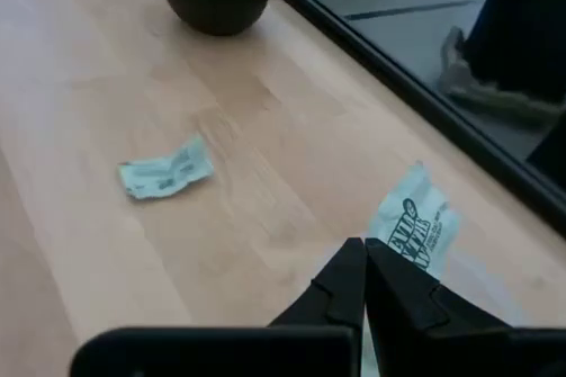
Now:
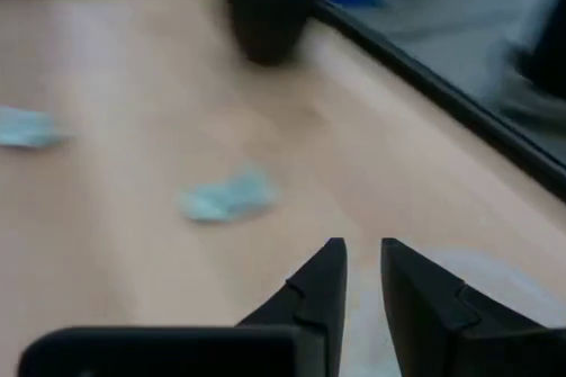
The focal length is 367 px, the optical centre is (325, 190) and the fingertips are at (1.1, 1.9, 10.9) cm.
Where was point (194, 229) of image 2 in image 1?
[127, 205]
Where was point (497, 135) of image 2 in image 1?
[445, 119]
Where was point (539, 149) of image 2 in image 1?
[482, 135]
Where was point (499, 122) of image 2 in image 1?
[445, 106]
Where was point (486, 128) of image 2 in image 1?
[434, 112]
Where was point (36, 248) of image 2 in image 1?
out of view
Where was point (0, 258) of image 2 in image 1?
out of view
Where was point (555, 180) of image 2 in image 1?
[495, 165]
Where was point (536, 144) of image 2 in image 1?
[479, 130]
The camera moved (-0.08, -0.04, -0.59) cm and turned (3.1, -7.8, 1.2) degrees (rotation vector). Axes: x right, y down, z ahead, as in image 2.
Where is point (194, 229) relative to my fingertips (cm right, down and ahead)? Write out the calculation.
In image 1: (127, 205)
Lens distortion: small
With the camera's turn undone = (127, 205) rotated by (-3.1, 7.8, -1.2) degrees = (187, 227)
Shift in x = 187 - 194 = -7 px, too small to triangulate
Depth by eye ≈ 23.3 cm
Right of the camera = (x - centre x) · depth / focal length = (194 - 325) · 23.3 / 367 = -8.3 cm
Down from the camera = (y - centre y) · depth / focal length = (229 - 190) · 23.3 / 367 = 2.5 cm
Offset = (right, down, depth) - fingertips = (-8.3, 2.5, 23.3) - (1.1, 1.9, 10.9) = (-9.4, 0.6, 12.4) cm
Would the fingertips close on that exact spot? no
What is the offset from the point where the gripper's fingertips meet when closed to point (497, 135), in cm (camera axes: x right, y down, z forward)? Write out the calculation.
In image 1: (445, 119)
Lens distortion: small
With the camera's turn undone = (445, 119) rotated by (-3.1, 7.8, -1.2) degrees = (500, 133)
Shift in x = 500 - 497 = 3 px, too small to triangulate
Depth by eye ≈ 31.5 cm
Right of the camera ≈ 14.9 cm
Down from the camera ≈ -4.8 cm
Offset = (right, down, depth) - fingertips = (14.9, -4.8, 31.5) - (1.1, 1.9, 10.9) = (13.8, -6.7, 20.6) cm
Would the fingertips close on that exact spot? no
